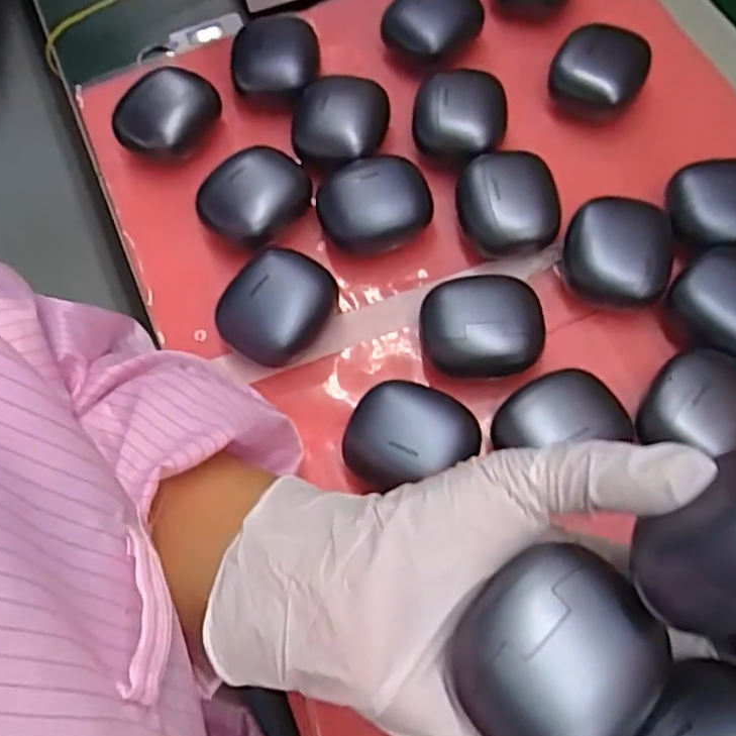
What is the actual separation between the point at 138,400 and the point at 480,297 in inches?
6.11

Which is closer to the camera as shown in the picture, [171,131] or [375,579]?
[375,579]

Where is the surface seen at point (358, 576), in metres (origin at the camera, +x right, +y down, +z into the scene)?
(-0.003, 0.060, 0.197)

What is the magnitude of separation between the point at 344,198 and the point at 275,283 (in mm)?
60

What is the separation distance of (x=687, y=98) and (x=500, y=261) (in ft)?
0.491

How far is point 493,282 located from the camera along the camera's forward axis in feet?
1.054

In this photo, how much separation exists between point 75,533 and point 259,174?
23.5cm

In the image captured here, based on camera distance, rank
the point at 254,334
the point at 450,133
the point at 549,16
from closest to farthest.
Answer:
1. the point at 254,334
2. the point at 450,133
3. the point at 549,16

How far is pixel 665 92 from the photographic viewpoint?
1.238ft

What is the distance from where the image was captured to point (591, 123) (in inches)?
14.82

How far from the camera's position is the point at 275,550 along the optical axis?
0.705ft

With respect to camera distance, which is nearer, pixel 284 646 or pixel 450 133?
pixel 284 646

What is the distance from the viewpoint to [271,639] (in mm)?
205

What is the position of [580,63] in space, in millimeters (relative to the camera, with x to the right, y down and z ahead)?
(114, -165, 366)

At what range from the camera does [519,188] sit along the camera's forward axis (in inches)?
13.57

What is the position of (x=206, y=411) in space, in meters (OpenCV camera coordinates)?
(-0.060, 0.016, 0.261)

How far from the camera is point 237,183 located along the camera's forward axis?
35.9cm

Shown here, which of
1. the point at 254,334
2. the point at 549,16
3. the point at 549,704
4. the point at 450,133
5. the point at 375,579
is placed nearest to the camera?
the point at 549,704

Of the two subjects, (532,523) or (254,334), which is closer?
(532,523)

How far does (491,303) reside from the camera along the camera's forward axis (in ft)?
1.030

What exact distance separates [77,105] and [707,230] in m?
0.371

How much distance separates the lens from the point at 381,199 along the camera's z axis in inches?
13.68

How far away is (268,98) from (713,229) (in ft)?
0.829
